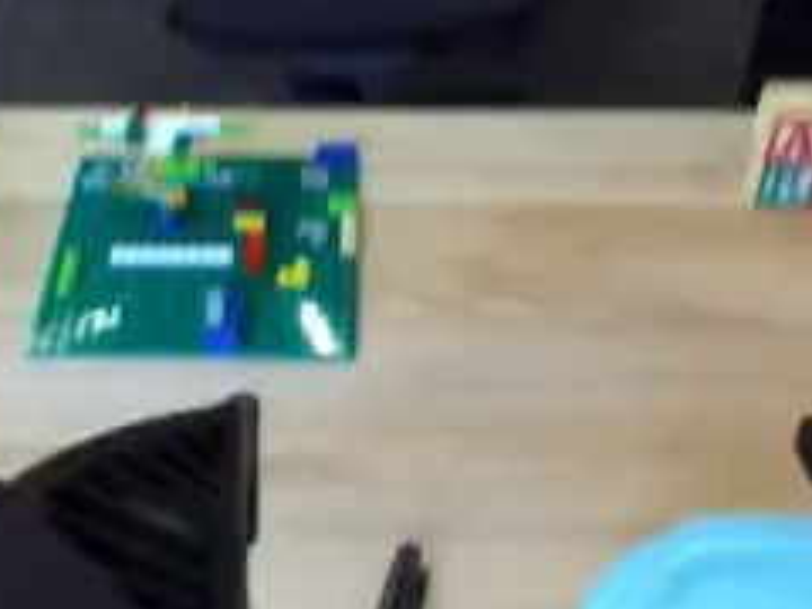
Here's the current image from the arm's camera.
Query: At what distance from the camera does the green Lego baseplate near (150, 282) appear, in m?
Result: Roughly 0.633m.
